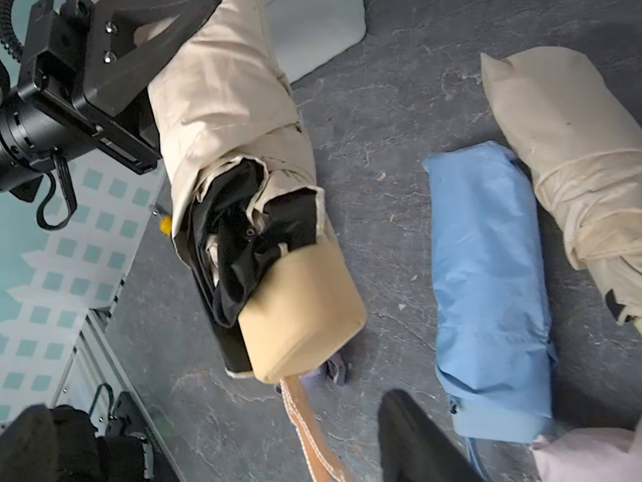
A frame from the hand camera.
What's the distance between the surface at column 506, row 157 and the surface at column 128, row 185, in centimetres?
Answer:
61
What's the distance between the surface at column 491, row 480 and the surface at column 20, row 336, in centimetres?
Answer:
70
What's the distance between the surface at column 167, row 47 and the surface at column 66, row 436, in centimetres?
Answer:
43
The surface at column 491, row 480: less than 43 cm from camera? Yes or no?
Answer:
Yes.
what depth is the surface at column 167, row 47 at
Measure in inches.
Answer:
7
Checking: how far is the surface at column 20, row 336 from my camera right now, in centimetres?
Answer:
67
